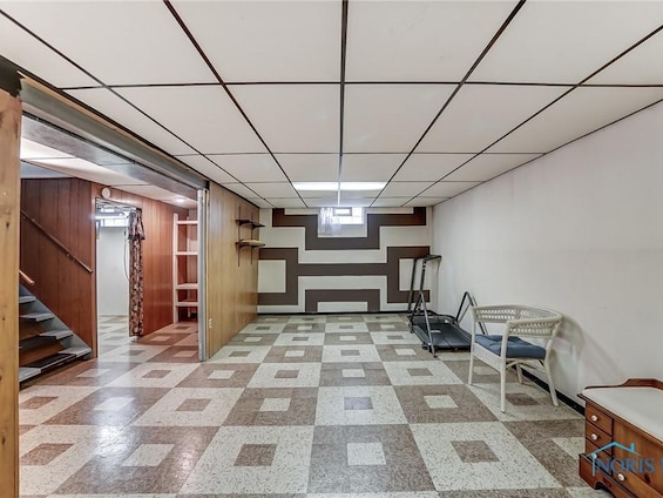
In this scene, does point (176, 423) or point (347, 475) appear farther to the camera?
point (176, 423)

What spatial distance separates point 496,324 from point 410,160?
2.75 m

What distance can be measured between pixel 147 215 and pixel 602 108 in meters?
6.44

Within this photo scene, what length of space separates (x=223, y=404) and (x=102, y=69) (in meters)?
2.80

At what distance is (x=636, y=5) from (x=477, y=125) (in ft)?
3.93

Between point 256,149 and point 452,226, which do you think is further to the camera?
point 452,226

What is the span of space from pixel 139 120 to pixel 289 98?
1219 millimetres

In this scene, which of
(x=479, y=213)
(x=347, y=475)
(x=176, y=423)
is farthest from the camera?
(x=479, y=213)

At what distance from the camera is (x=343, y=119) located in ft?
7.50

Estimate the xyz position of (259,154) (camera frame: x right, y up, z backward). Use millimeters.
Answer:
(-712, 949, -3128)

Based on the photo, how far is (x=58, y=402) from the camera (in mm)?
3126

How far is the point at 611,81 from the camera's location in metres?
1.77

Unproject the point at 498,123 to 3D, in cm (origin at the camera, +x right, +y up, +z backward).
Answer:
(130, 97, -237)

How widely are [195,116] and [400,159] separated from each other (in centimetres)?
201

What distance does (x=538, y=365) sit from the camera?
3272 millimetres

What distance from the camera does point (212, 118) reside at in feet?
7.48

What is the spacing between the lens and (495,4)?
1.20 meters

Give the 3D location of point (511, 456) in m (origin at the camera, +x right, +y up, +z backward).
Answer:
(1.28, -1.47, -2.16)

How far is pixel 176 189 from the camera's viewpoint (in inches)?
154

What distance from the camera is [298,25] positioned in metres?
1.34

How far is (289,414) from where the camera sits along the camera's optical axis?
2824 mm

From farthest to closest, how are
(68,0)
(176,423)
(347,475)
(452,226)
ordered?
(452,226)
(176,423)
(347,475)
(68,0)

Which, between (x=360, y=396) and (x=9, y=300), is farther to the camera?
(x=360, y=396)
